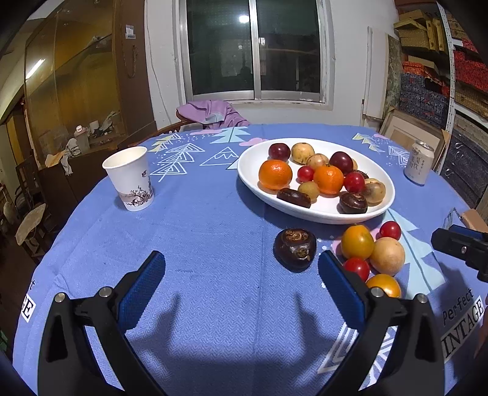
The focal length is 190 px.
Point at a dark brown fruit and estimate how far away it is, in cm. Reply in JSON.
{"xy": [290, 196], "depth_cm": 20.1}
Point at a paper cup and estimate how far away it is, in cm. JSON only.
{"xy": [127, 169], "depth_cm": 21.5}
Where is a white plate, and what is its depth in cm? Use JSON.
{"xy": [329, 217], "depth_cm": 17.6}
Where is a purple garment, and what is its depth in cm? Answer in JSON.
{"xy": [214, 114], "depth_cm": 100.4}
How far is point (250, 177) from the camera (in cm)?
27.9
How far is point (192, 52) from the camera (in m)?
1.098
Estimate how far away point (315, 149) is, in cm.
36.2
